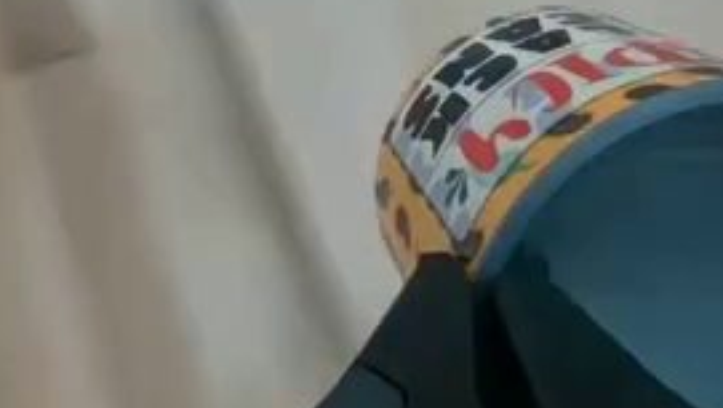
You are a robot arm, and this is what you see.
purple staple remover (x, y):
No purple staple remover in view.
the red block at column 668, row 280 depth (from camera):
Not in the image.
